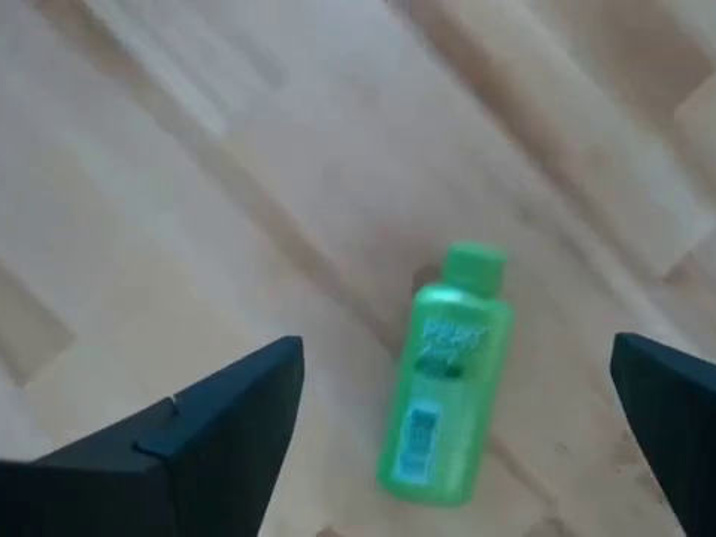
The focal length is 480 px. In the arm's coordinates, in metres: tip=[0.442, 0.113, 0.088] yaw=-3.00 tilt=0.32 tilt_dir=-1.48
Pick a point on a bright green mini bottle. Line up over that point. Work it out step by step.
Bright green mini bottle: pixel (443, 396)
Spot straight below the gripper: (449, 313)
Gap right in the picture ≈ -0.002 m
Gap up in the picture ≈ -0.029 m
Picture right, in the arm's axes = (cos(yaw), sin(yaw)) = (cos(-3.00), sin(-3.00)) = (-0.990, -0.141)
Picture up, in the arm's axes = (-sin(yaw), cos(yaw)) = (0.141, -0.990)
Move = gap right × picture right + gap up × picture up = -0.002 × (-0.990, -0.141) + (-0.029) × (0.141, -0.990) = (-0.002, 0.029) m
New position = tip + move = (0.442, 0.113) + (-0.002, 0.029) = (0.440, 0.142) m
Distance to move = √((-0.002)² + 0.029²) = 0.029 m
Lined up already (within 0.02 m)? 0.029 ≥ 0.02, so no
